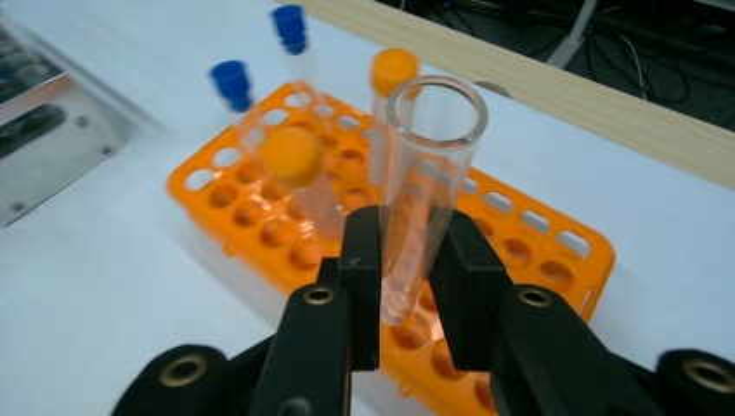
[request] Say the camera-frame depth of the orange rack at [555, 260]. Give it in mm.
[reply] 198 mm
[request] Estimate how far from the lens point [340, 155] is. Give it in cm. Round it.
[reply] 24 cm
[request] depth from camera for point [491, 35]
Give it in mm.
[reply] 1547 mm
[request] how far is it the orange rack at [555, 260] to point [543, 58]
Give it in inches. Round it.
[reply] 59 in
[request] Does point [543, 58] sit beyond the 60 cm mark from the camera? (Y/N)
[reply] Y
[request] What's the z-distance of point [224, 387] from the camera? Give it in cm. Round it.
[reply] 6 cm
